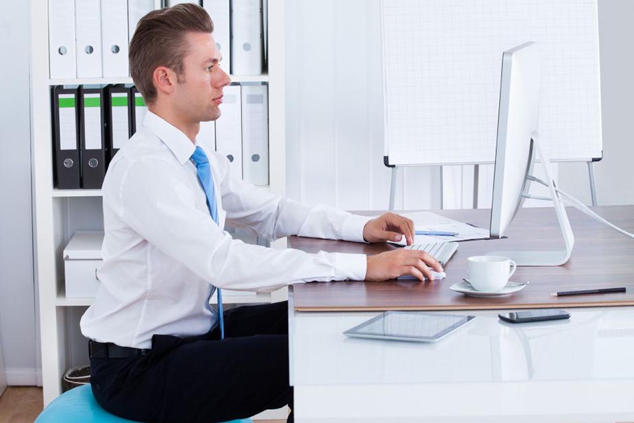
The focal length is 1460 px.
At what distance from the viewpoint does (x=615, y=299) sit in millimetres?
2297

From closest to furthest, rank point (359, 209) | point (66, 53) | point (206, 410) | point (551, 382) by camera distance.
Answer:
point (551, 382)
point (206, 410)
point (66, 53)
point (359, 209)

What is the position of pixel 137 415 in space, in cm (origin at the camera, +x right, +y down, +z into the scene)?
(-34, 39, 276)

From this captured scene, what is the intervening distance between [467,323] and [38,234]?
2994 millimetres

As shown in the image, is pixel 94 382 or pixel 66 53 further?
pixel 66 53

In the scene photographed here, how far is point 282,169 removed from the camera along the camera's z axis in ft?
15.9

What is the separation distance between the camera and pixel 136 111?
4814mm

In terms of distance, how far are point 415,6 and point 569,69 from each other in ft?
1.96

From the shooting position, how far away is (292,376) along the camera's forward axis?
172cm

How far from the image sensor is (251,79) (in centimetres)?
481

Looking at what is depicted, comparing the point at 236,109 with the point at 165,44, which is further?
the point at 236,109

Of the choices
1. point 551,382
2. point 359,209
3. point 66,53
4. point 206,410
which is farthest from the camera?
point 359,209

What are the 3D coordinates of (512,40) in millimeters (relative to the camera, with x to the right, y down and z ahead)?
(681, -595, 5082)

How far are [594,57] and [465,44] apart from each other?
1.62 feet

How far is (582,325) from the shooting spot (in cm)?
209

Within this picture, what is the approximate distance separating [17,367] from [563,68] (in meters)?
2.34

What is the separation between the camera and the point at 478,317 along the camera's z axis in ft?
7.19

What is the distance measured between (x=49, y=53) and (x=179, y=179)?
2094mm

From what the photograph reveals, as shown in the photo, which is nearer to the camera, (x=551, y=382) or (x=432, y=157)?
(x=551, y=382)

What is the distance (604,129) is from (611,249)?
298 cm

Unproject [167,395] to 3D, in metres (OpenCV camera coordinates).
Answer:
(-0.27, 0.34, 2.68)

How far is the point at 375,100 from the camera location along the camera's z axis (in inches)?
216

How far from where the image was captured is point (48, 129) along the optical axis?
4796mm
